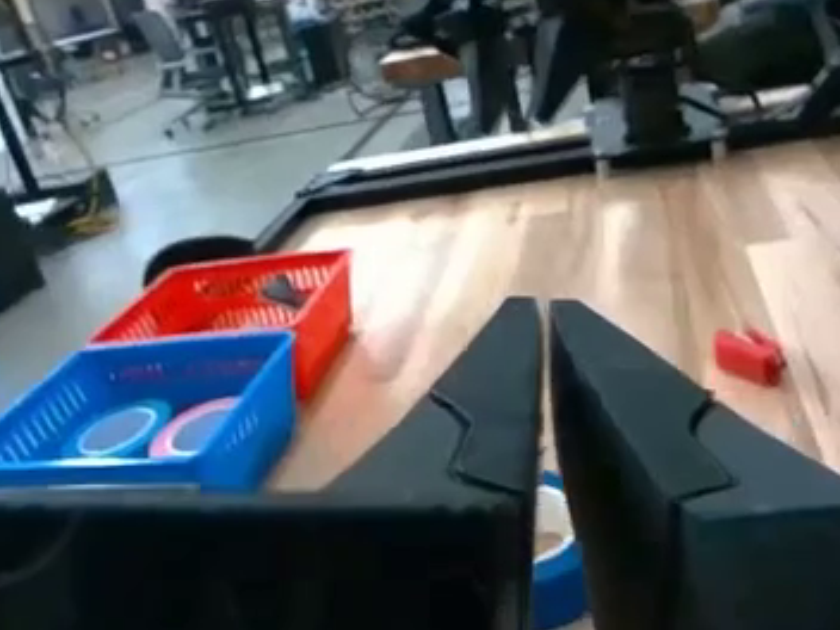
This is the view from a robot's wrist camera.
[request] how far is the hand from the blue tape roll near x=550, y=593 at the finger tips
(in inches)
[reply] 8.6 inches
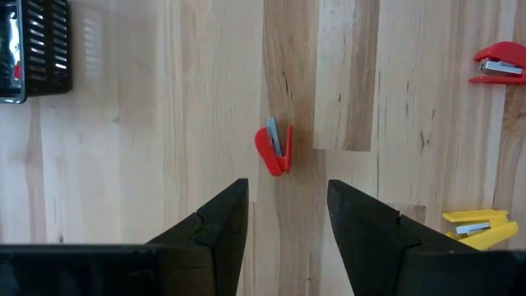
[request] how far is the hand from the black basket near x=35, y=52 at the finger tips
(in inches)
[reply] 9.2 inches
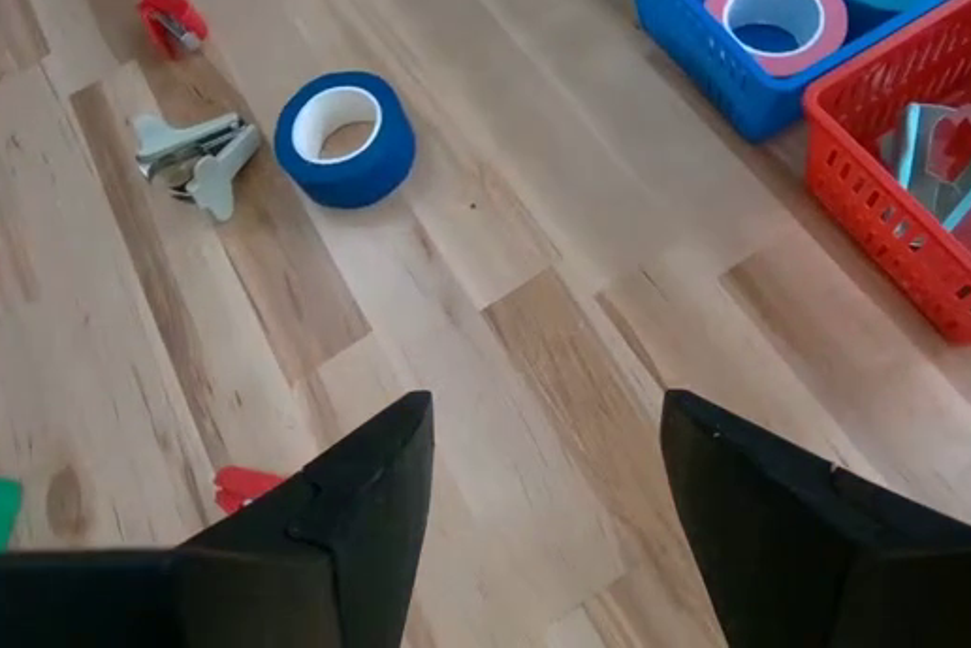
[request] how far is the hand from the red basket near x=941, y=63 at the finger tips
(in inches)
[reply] 9.5 inches
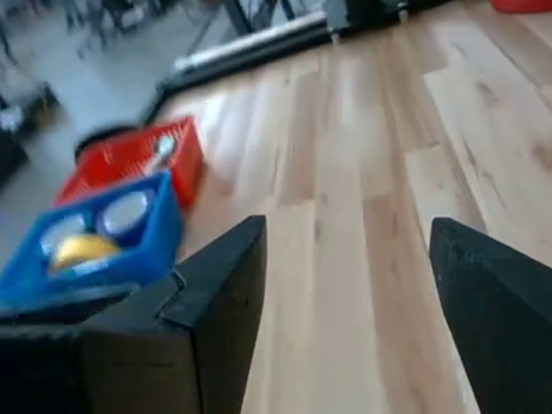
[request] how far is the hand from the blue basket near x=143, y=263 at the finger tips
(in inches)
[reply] 11.6 inches
